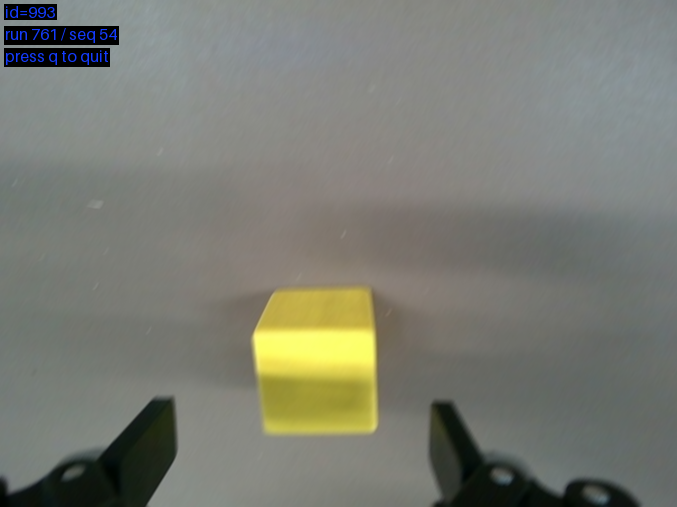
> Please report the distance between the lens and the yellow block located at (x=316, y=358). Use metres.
0.173
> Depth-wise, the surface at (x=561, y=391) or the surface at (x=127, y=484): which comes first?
surface at (x=127, y=484)
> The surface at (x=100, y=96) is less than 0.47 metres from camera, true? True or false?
True.
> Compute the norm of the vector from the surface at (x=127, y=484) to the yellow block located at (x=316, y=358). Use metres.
0.078
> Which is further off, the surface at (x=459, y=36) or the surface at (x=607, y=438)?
surface at (x=607, y=438)
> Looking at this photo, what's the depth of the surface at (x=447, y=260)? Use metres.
0.212
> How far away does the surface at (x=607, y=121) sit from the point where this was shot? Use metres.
0.191
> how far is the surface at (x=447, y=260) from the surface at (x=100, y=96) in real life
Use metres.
0.179
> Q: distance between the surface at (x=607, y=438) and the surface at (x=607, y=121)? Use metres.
0.169
